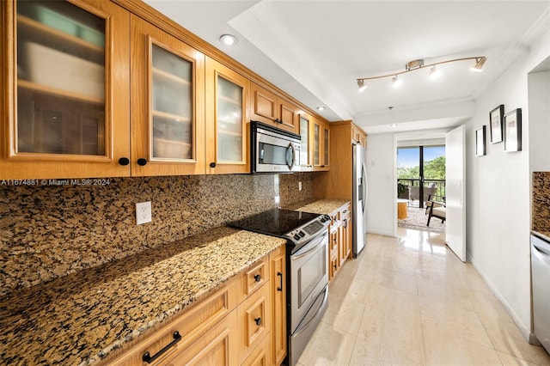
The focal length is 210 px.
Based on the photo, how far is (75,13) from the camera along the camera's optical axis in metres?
0.82

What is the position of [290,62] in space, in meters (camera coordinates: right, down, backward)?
(0.13, -1.01, -1.79)

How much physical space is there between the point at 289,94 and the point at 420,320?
2537 millimetres

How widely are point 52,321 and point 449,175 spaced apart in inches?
192

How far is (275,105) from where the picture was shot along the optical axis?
2.02 m

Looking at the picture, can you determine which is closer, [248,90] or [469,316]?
[248,90]

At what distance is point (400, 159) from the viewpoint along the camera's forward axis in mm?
7664

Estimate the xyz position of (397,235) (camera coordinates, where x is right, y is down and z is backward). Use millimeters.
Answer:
(2552, 1102, -4473)

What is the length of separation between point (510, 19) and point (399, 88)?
124 centimetres

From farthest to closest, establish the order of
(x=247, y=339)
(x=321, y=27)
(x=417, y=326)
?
(x=417, y=326) > (x=321, y=27) > (x=247, y=339)

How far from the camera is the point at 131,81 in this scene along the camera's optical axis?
0.97 meters

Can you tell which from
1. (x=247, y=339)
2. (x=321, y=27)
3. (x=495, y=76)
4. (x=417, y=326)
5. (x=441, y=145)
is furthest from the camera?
(x=441, y=145)

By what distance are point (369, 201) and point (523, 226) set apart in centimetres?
286

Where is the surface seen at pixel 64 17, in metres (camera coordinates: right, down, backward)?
(-0.78, -0.61, -0.80)

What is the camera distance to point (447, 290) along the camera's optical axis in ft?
8.24

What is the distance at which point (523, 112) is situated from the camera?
1.83 meters

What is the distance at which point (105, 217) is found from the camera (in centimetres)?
113

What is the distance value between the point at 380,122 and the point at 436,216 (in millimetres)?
2469

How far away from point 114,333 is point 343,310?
210 cm

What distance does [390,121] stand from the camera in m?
3.67

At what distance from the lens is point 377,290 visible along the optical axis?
2.52 meters

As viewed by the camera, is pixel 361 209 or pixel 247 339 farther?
pixel 361 209

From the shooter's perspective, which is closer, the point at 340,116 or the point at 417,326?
the point at 417,326
